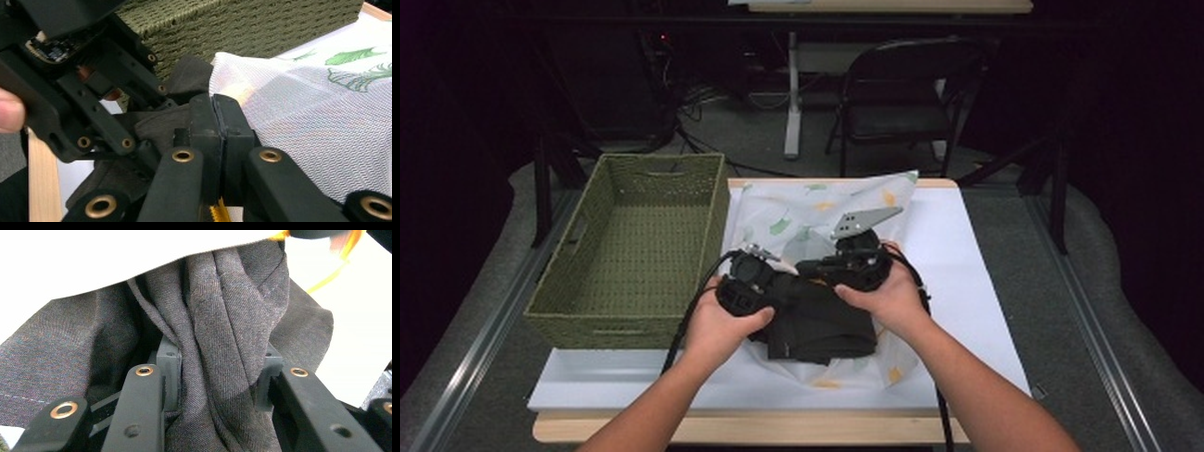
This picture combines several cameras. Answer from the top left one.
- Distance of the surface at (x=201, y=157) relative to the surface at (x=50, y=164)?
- 11.9 inches
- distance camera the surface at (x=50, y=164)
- 12.7 inches
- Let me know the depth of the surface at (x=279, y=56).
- 14.5 inches
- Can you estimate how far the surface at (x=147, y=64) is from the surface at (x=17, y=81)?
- 3.5 inches
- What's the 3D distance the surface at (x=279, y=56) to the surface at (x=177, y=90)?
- 9.2 inches
